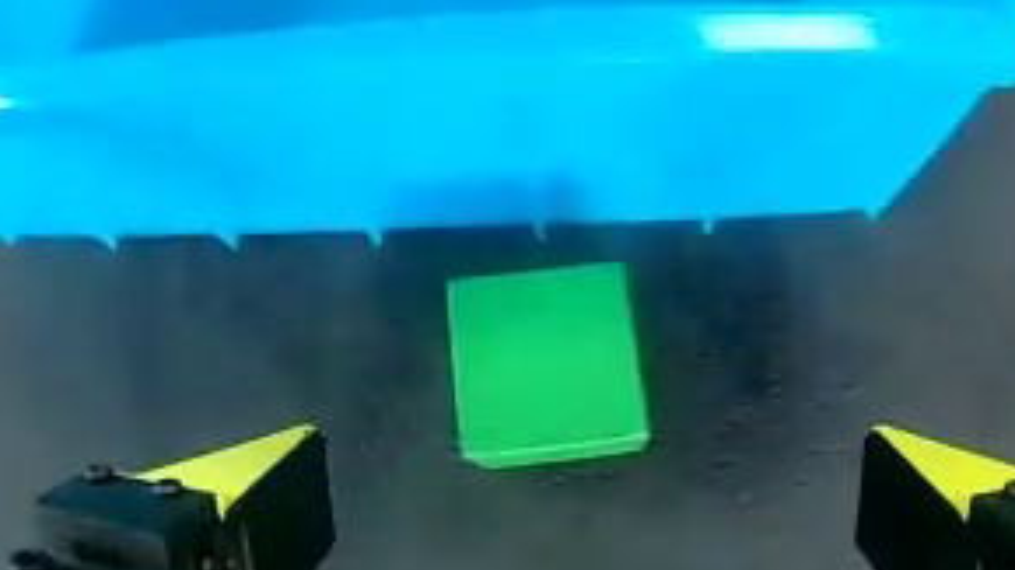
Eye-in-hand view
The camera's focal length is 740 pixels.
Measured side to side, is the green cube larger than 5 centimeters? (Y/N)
N
